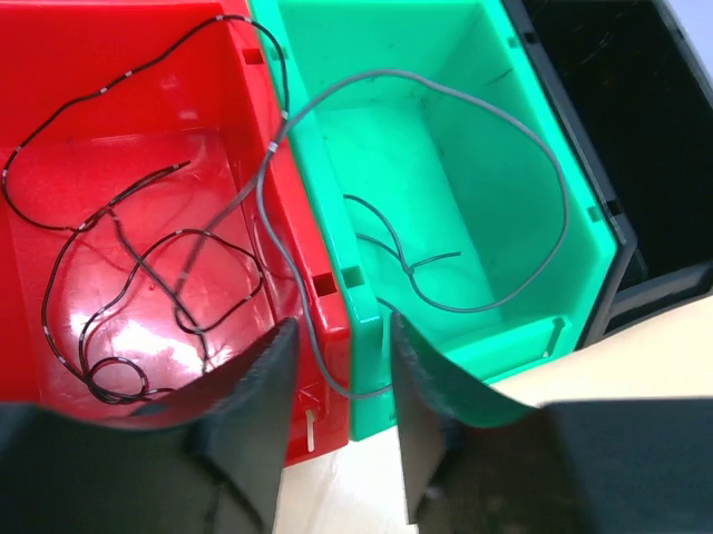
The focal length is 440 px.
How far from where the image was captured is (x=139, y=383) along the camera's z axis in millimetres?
185

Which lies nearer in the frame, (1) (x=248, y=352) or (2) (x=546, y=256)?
(1) (x=248, y=352)

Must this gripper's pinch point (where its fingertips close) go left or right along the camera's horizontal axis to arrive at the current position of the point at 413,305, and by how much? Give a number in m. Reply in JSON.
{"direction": "right", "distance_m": 0.034}

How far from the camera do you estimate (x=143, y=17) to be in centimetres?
16.7

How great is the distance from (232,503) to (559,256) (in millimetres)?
171

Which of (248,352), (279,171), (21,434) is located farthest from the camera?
(279,171)

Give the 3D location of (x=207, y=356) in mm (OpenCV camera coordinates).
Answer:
(-67, 39, 196)

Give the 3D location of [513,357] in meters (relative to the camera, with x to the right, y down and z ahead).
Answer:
(0.069, 0.039, 0.197)

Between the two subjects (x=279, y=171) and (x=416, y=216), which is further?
(x=416, y=216)

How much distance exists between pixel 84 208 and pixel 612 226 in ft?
0.76

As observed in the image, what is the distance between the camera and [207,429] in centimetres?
6.2

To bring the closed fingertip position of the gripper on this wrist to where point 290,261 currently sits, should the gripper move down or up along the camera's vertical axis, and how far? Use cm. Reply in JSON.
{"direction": "up", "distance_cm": 2.2}

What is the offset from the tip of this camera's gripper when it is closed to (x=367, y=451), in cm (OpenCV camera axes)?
(0.9, 6.5, 5.5)

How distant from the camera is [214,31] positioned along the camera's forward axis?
176 millimetres

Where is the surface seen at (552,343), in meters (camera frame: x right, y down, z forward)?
(0.090, 0.034, 0.203)

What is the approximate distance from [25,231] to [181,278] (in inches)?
2.68

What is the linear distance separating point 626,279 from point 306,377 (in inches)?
8.09

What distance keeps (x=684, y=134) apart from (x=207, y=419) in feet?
0.96

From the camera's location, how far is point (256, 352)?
0.11 metres

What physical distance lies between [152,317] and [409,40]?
183 millimetres

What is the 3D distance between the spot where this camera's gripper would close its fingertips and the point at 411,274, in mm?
92

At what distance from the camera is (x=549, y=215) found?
0.20 meters

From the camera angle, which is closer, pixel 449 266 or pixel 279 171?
pixel 279 171

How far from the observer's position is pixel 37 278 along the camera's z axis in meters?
0.19

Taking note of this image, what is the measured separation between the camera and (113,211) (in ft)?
0.67

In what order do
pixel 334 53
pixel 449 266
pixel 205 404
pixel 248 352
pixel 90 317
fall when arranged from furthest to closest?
pixel 449 266 > pixel 334 53 > pixel 90 317 > pixel 248 352 > pixel 205 404

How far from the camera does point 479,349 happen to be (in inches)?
7.39
